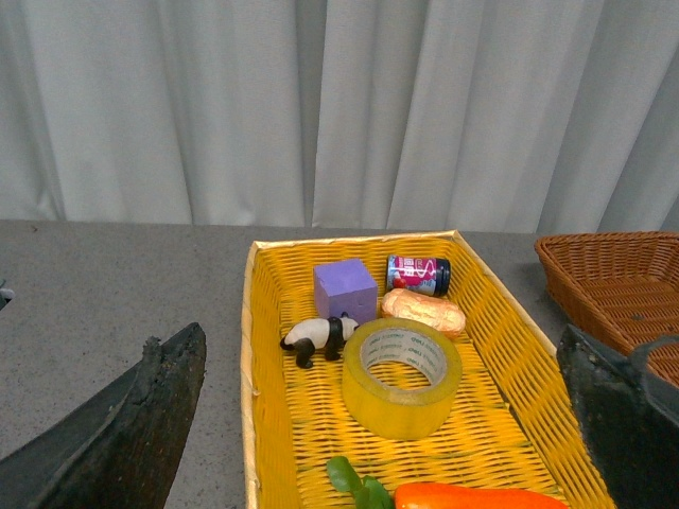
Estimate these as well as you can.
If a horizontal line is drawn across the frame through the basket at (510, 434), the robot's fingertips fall above it.
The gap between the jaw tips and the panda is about 33.7 centimetres.
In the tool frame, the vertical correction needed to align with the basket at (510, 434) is 26.7 centimetres down.
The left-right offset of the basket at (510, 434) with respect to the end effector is 14.9 centimetres right.
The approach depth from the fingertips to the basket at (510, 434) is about 17.8 centimetres.
